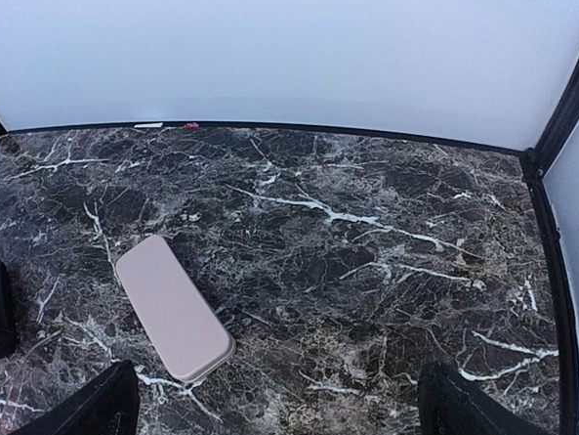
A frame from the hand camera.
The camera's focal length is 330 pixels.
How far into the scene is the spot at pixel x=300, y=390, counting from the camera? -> 286 millimetres
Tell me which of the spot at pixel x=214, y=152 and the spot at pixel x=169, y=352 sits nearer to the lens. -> The spot at pixel x=169, y=352
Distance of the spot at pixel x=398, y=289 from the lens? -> 336 millimetres
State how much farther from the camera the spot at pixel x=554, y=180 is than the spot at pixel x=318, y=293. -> 83 millimetres
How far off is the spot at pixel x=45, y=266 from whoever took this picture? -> 382 millimetres
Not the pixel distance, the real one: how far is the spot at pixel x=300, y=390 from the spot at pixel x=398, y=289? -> 144 millimetres
